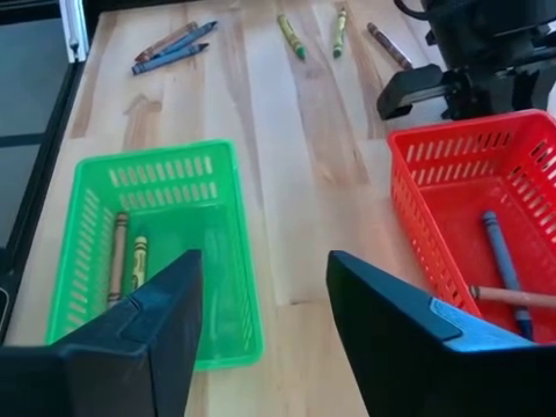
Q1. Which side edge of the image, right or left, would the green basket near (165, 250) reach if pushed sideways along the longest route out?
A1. Right

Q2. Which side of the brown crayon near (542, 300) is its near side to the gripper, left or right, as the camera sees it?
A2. Left

